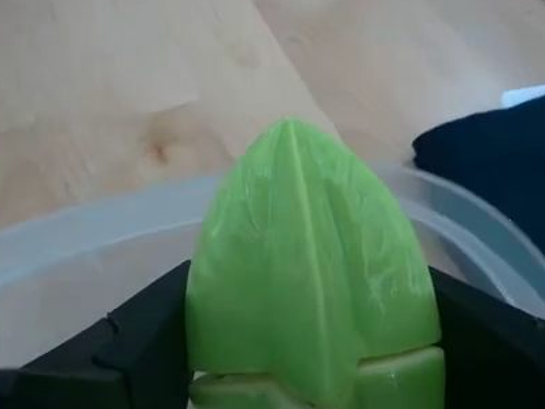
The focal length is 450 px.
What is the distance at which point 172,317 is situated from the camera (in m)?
0.078

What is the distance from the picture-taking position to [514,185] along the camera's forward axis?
0.167 meters

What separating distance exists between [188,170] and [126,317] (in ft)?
0.338

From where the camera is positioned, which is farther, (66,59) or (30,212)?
(66,59)

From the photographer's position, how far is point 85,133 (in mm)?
178

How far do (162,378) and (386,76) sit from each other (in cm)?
17.9

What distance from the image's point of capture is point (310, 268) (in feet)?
0.298

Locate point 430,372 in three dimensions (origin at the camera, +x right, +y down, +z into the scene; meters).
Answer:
(0.032, 0.034, 0.089)

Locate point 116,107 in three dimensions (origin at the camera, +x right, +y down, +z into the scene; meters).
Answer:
(-0.066, -0.041, 0.186)

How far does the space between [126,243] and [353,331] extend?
0.292 ft

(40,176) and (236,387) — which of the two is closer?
(236,387)

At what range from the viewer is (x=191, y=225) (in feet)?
0.512

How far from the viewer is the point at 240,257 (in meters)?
0.097

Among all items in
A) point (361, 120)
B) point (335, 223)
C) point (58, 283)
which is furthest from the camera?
point (361, 120)

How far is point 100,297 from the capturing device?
14.3cm

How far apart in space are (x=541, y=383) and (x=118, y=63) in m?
0.195

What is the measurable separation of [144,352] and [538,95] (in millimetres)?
200

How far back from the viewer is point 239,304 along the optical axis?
96 millimetres

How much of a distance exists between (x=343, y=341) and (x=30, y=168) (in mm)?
138

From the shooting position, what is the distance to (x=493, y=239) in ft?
0.522

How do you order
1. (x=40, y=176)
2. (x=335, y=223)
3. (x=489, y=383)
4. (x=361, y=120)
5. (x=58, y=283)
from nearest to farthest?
(x=489, y=383) → (x=335, y=223) → (x=58, y=283) → (x=40, y=176) → (x=361, y=120)

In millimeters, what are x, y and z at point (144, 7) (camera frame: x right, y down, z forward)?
(-63, -98, 220)

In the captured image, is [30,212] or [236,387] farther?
[30,212]
